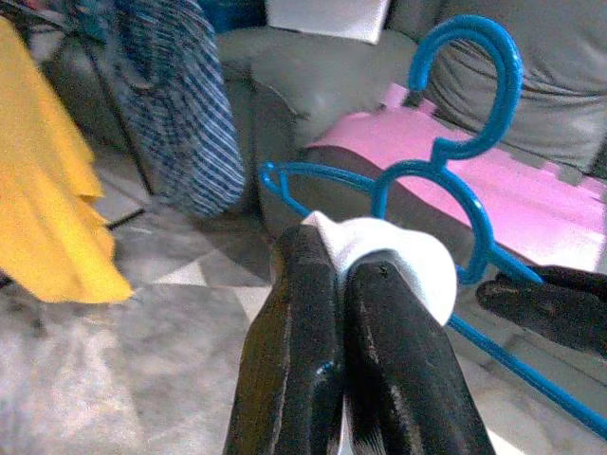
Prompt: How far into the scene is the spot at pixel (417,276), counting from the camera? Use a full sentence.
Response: Seen from the camera, the spot at pixel (417,276) lies at a depth of 88mm.

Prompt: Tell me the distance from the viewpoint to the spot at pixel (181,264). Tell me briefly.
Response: The depth of the spot at pixel (181,264) is 996mm.

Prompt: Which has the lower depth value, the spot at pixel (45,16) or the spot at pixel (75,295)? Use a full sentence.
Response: Of the spot at pixel (45,16) and the spot at pixel (75,295), the one in front from the camera's view is the spot at pixel (75,295).

